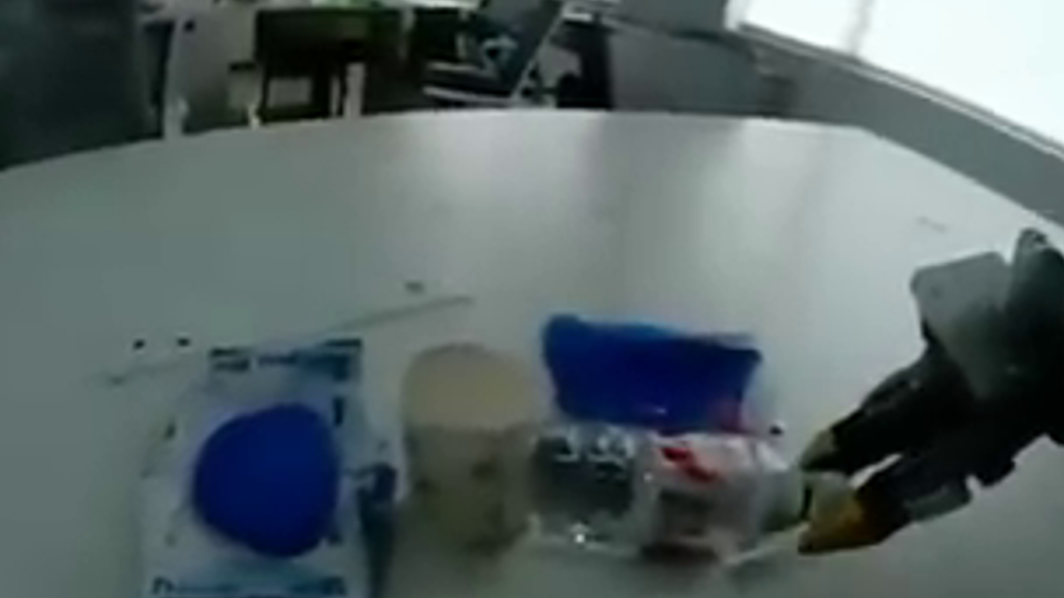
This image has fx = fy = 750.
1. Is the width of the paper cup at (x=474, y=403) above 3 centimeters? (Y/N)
Y
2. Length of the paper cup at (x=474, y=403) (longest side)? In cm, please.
10.1 centimeters
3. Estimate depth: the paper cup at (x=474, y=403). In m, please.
0.347 meters
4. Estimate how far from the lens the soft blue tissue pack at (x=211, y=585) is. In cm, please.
29.4 centimeters
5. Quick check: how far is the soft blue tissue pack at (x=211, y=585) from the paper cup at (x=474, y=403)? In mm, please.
152 millimeters
